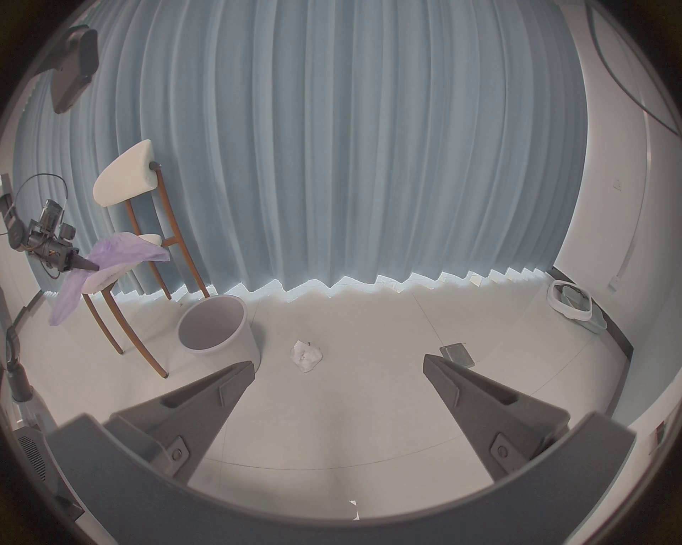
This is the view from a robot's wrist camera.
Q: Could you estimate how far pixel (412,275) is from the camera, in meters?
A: 1.033 meters
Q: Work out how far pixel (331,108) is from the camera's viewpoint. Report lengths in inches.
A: 20.0 inches
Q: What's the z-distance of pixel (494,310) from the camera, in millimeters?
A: 755 millimeters
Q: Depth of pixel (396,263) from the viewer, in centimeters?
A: 91.1 centimeters
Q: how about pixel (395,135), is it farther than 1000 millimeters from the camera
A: no
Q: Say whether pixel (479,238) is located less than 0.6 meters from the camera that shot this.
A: no
